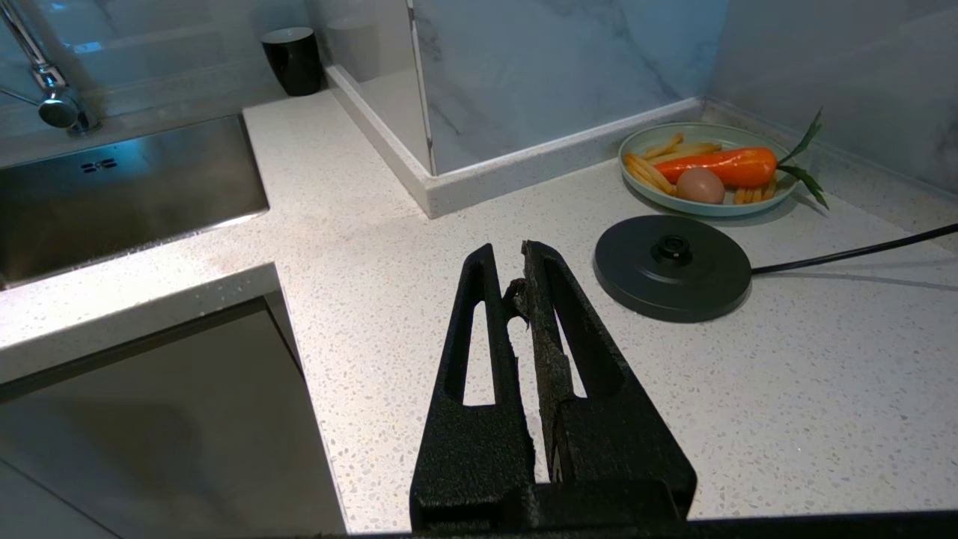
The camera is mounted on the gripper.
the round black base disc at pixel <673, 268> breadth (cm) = 13.3
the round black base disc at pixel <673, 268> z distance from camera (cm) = 42.5
